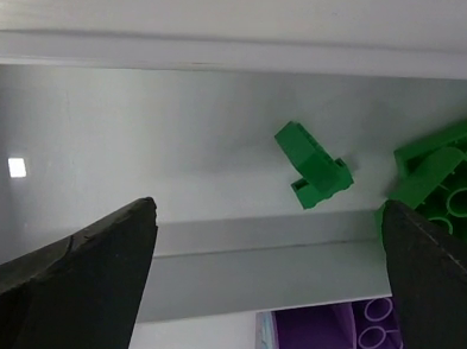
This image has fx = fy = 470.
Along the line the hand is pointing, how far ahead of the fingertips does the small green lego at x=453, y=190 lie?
0.7 in.

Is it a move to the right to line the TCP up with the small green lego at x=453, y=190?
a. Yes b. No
a. Yes

